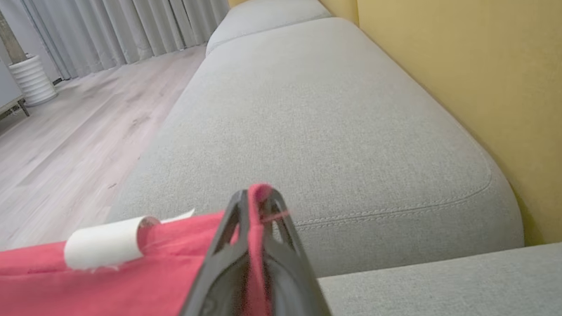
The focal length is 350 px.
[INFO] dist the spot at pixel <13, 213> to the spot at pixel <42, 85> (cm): 197.4
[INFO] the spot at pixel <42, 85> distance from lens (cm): 276.7
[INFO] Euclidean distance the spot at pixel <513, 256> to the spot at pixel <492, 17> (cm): 30.8
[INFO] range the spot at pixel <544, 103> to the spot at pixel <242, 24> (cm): 139.7
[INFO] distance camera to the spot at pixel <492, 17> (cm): 45.2
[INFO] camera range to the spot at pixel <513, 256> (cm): 29.7
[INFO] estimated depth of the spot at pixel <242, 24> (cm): 158.5
